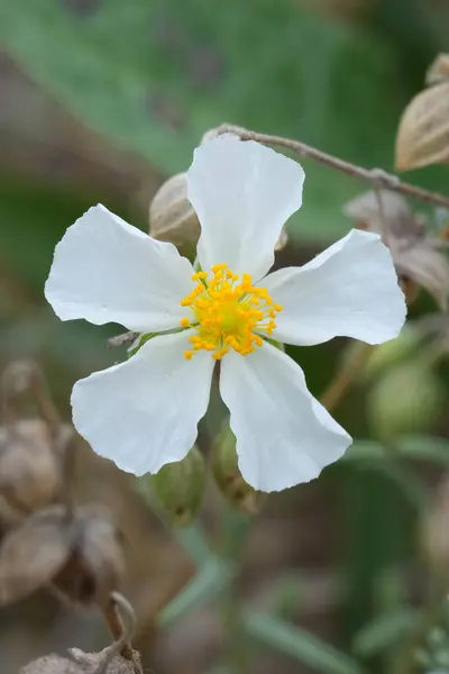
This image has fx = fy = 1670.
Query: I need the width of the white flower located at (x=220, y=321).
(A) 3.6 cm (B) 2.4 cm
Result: (B) 2.4 cm
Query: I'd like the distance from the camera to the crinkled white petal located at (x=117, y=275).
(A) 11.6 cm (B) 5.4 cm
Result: (A) 11.6 cm
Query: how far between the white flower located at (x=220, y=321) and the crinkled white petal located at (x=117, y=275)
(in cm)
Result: 0.8 cm
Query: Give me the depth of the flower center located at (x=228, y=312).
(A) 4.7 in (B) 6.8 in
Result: (A) 4.7 in
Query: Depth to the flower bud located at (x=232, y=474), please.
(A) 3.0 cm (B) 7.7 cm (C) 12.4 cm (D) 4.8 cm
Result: (C) 12.4 cm
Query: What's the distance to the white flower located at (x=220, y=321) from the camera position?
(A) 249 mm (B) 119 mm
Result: (B) 119 mm
